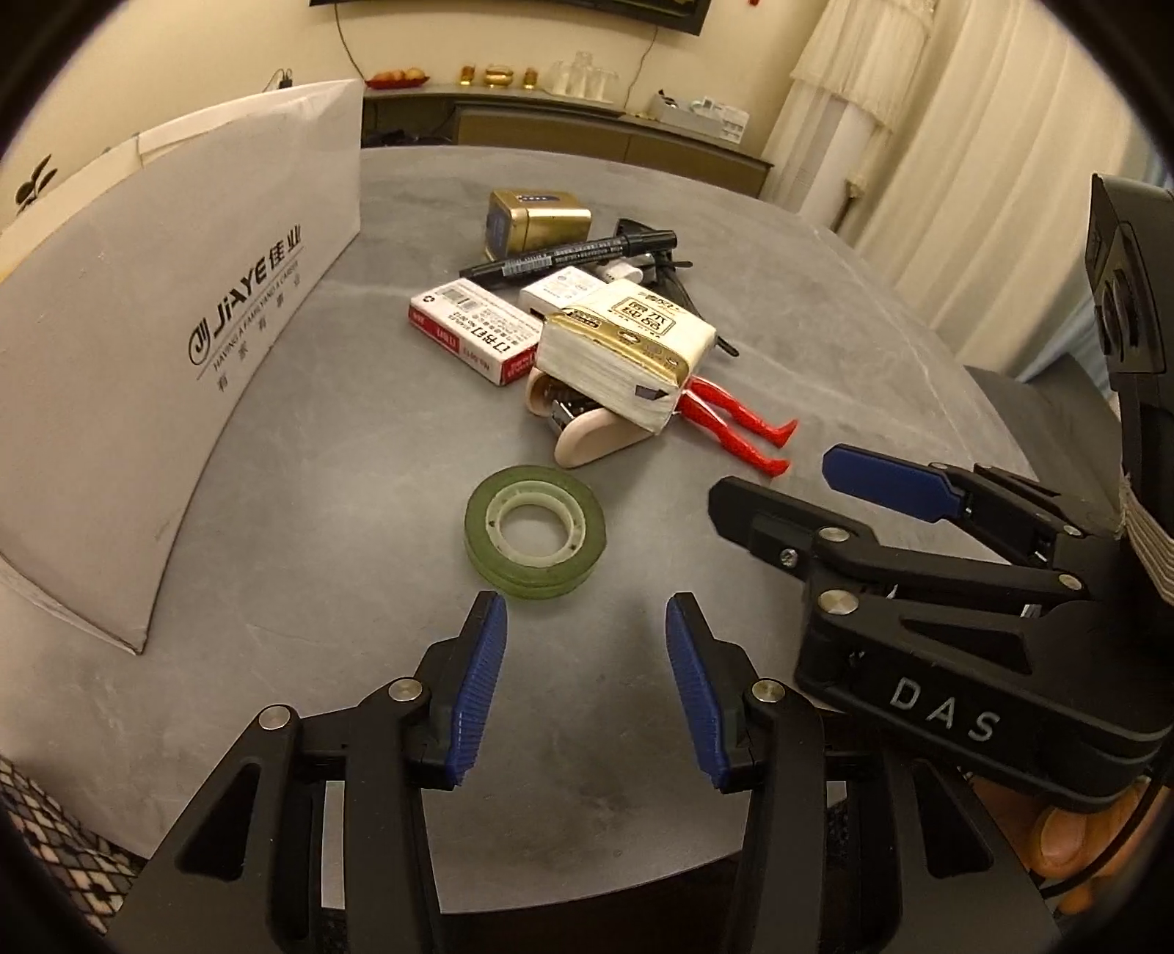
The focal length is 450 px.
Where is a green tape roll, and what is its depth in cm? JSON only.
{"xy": [519, 574], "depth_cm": 13.7}
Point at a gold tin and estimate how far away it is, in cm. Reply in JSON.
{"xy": [527, 220], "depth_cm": 22.6}
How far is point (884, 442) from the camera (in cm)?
24.4
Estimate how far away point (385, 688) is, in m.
0.07
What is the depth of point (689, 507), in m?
0.18
